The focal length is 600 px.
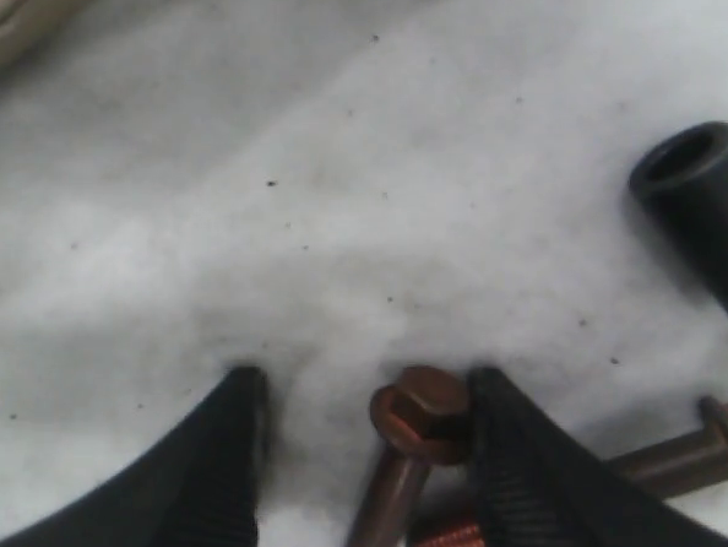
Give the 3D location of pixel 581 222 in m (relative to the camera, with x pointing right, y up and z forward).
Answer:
(0.038, 0.009, 0.106)

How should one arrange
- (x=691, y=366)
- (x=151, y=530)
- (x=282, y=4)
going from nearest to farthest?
(x=151, y=530) < (x=282, y=4) < (x=691, y=366)

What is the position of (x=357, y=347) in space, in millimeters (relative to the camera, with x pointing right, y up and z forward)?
(-1, -14, 114)

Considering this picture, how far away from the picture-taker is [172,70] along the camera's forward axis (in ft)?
0.31

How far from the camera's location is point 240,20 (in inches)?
3.64

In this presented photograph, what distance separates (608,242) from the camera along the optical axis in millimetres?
107

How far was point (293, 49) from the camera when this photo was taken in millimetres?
94

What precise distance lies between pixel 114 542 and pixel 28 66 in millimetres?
72

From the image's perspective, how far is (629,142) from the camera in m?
0.10

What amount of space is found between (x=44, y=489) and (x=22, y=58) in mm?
82

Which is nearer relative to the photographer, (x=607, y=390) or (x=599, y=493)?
(x=599, y=493)

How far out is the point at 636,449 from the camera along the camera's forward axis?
0.404 feet

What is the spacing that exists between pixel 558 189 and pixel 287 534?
0.09 metres

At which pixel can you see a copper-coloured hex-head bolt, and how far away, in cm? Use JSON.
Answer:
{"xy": [416, 417], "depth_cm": 10.7}

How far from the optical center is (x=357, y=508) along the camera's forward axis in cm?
12.7

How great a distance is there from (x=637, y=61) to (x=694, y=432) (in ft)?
0.23

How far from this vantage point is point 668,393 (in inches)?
4.67
